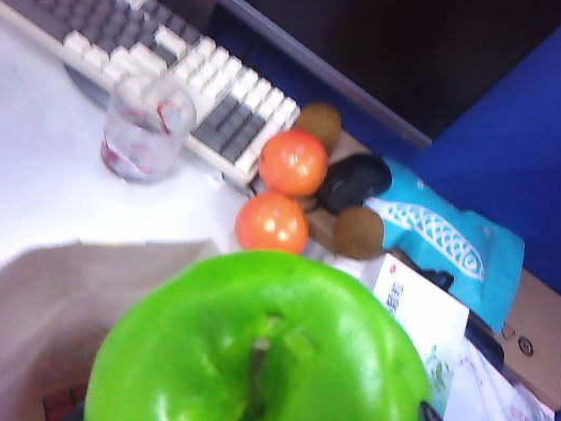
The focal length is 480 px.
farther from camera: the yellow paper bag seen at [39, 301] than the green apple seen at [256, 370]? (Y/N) Y
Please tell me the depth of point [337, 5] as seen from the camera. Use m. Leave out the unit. 0.433
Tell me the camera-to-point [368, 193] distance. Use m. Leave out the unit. 0.568
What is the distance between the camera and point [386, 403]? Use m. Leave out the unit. 0.083
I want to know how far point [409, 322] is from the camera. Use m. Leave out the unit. 0.442
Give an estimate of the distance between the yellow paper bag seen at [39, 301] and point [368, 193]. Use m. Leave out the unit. 0.422
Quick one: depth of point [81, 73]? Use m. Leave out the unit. 0.539
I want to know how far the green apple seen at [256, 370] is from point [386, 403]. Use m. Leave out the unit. 0.023
